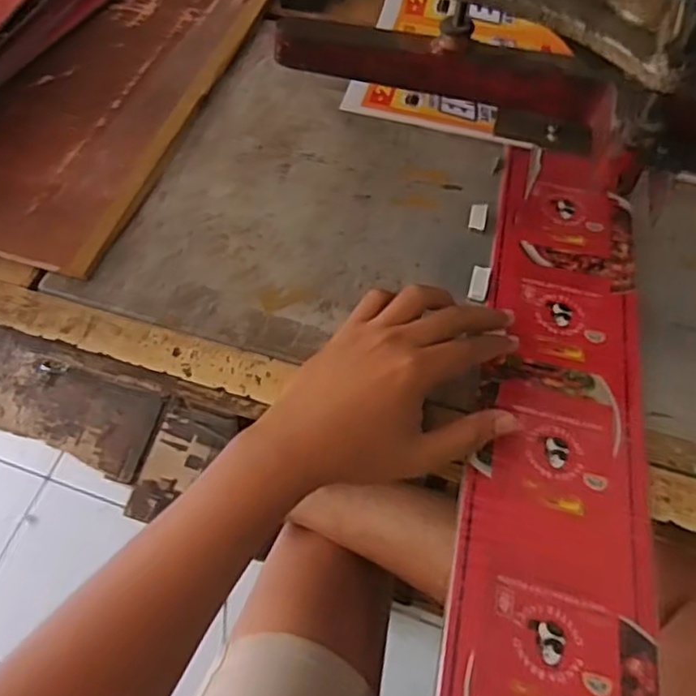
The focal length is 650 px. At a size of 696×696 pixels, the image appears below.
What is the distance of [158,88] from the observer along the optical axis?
0.58 m

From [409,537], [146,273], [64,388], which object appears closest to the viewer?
[146,273]

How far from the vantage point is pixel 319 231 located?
1.700ft

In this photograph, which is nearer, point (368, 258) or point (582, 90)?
point (582, 90)

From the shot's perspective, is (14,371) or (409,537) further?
(14,371)

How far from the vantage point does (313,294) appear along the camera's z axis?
1.588 ft

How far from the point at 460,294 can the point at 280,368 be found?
0.482 ft

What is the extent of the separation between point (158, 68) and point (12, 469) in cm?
103.7

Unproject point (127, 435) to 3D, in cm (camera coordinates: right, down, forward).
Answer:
(-46.8, 17.4, 136.1)

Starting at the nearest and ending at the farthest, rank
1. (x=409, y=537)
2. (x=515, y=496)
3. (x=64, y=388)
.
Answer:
1. (x=515, y=496)
2. (x=409, y=537)
3. (x=64, y=388)

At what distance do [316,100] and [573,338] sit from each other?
12.78 inches

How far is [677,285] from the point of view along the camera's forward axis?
501 millimetres

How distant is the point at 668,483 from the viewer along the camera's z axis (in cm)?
43.3

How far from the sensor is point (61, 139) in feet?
1.75

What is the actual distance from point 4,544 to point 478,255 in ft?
3.80

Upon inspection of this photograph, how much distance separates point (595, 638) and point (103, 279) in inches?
15.28

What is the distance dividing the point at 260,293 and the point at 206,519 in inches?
6.72

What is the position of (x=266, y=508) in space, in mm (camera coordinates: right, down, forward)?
(-50, 91, 393)

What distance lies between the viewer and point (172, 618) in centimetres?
39.0

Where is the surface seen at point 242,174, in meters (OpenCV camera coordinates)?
(-0.093, -0.155, 0.546)

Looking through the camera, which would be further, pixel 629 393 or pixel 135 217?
pixel 135 217

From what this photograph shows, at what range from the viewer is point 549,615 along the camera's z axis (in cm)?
38.0

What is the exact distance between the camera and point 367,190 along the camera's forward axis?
545mm
